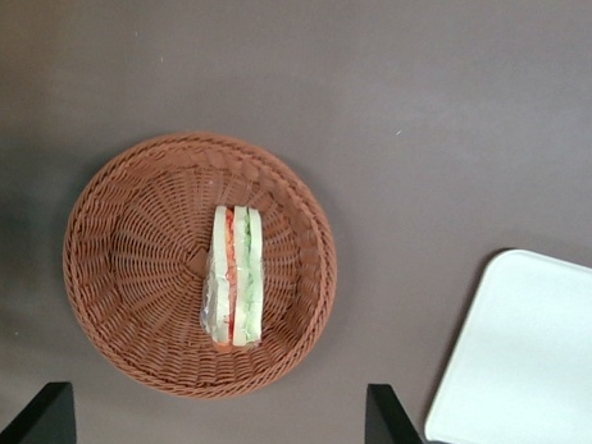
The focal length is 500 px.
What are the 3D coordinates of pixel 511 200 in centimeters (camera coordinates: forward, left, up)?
(56.1, -23.5, 2.4)

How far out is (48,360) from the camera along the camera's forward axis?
0.599 m

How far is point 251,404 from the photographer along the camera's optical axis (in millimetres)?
611

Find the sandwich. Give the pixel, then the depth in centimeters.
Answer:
(233, 275), 48.4 centimeters

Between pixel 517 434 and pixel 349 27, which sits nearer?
pixel 349 27

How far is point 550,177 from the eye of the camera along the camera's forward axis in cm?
55.6

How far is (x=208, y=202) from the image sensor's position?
1.788ft

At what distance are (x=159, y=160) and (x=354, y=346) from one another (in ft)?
1.021

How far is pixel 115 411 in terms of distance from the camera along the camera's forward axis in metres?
0.613

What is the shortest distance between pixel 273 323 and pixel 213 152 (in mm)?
206

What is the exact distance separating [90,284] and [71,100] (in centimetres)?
20.7

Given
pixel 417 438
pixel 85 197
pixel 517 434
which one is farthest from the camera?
pixel 517 434

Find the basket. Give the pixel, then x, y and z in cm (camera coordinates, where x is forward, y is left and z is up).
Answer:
(130, 262), at (56.0, 19.1, -4.7)

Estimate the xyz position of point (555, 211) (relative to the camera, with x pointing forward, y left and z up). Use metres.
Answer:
(0.563, -0.283, 0.011)

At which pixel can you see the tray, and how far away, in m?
(564, 380), 0.599 m

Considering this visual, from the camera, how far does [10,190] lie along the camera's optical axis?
1.829 ft

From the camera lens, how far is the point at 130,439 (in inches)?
24.42

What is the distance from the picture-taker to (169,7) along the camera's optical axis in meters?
0.521

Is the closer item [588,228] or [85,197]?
[85,197]

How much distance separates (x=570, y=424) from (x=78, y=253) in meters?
0.607
